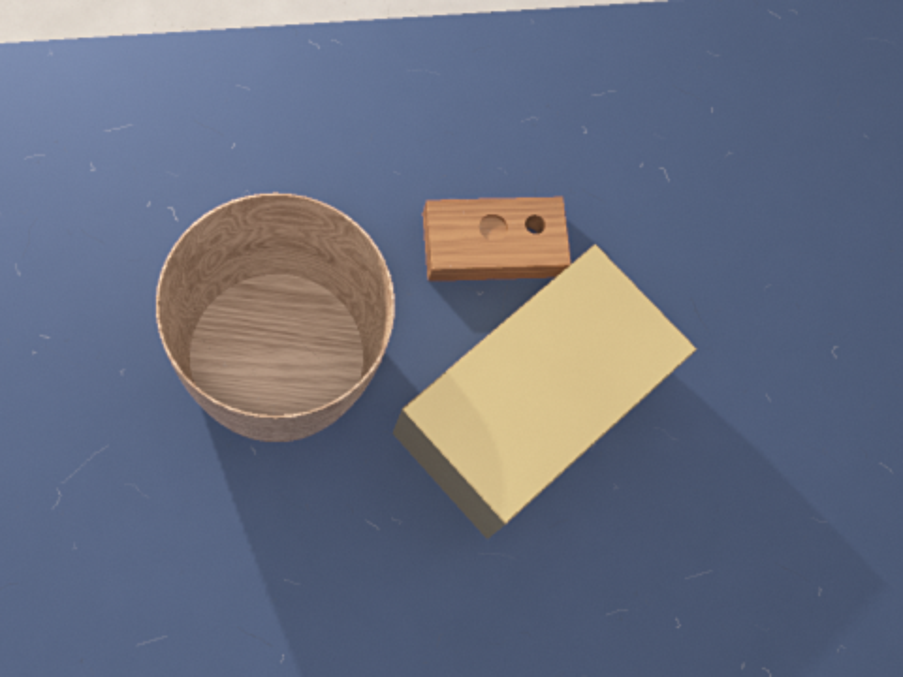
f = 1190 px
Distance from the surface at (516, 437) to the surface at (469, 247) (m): 0.13 metres
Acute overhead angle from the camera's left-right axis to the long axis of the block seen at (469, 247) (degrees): 5°
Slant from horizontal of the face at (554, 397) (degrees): 0°
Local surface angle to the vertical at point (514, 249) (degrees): 89°
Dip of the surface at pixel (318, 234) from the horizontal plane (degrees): 86°
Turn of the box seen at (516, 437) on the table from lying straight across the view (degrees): 43°
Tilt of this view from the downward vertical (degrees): 19°
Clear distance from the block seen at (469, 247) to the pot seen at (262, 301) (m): 0.05 metres
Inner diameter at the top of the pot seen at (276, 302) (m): 0.11 metres
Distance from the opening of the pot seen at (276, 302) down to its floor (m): 0.09 metres
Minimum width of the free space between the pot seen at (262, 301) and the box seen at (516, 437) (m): 0.02 metres
